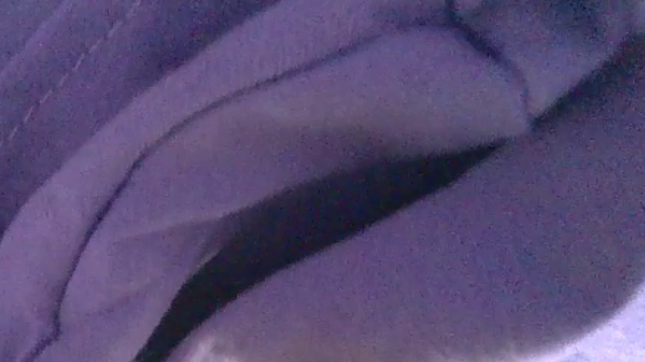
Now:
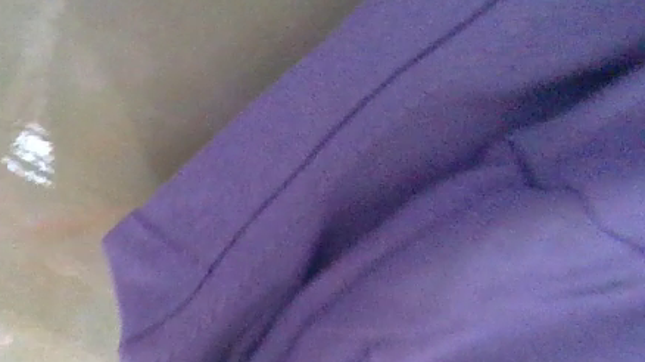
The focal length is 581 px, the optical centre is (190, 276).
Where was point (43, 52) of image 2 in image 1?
out of view
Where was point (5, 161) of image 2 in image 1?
out of view
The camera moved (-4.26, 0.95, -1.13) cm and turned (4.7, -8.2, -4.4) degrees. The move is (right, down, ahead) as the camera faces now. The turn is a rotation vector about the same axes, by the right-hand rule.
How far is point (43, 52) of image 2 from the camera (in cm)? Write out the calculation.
Match in image 1: out of view, so can't triangulate
Depth by eye ≈ 8.5 cm
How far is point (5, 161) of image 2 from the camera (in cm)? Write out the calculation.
Match in image 1: out of view, so can't triangulate
Depth by eye ≈ 9.7 cm
